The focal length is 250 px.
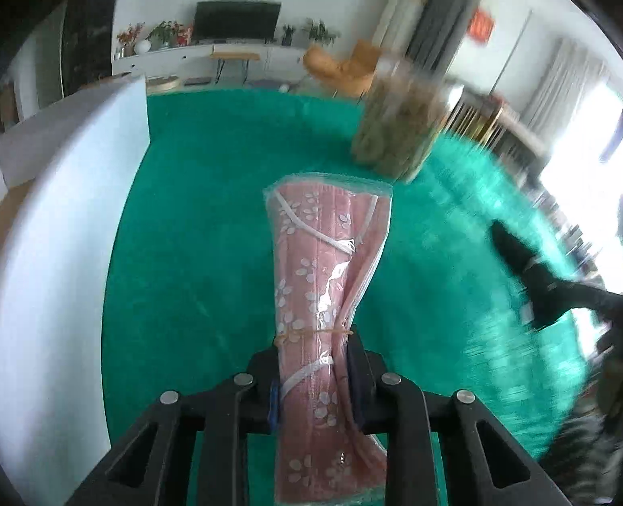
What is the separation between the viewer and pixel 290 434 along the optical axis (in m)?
0.071

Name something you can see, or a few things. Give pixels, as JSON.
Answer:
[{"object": "clear plastic snack jar", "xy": [396, 129]}]

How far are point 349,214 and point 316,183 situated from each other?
0.96 inches

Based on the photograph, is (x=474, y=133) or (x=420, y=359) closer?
(x=420, y=359)

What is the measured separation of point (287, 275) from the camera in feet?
0.345

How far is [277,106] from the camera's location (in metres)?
0.429

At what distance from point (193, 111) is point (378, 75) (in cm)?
31.5

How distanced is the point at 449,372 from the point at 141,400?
10.12 inches

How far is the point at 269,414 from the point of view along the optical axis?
6.2cm

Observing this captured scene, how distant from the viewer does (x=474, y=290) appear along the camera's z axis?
0.841ft

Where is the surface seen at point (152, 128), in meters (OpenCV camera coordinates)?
(-0.258, -0.208, 0.307)

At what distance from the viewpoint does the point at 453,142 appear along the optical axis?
0.618m

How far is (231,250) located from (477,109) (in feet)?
7.896

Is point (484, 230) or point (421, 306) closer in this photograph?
point (421, 306)

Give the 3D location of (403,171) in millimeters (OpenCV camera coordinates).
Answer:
(132, -119, 328)

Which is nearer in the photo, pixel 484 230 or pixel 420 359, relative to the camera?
pixel 420 359

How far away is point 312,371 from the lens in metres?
0.083

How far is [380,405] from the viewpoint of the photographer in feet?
0.212
